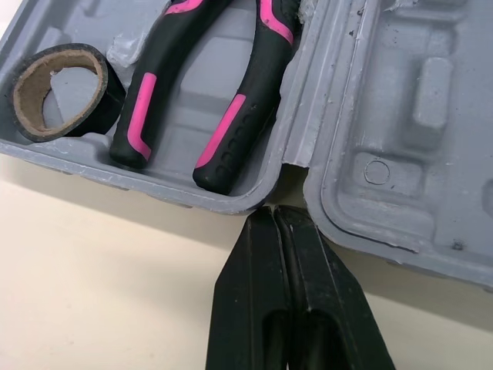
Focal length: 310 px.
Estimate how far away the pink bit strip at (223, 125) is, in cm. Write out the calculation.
Real size ≈ 2.6 cm
Endpoints: (200, 166), (242, 94)
Size in the image = √((242 - 200)² + (166 - 94)²) = 83 px
Depth = focal length × real size / size in the image = 310 × 2.6 / 83 = 9.7 cm
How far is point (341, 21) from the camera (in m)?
0.095
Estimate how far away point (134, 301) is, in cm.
10.6
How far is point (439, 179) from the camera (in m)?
0.091
